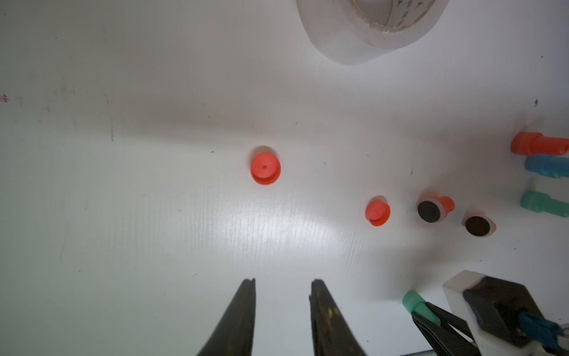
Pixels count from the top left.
How much jaw opening does the red cap near (265,166) require (inches)?
About 1.0 inches across.

depth from camera for the tape roll
I need it in inches.
I'd estimate 4.8 inches.

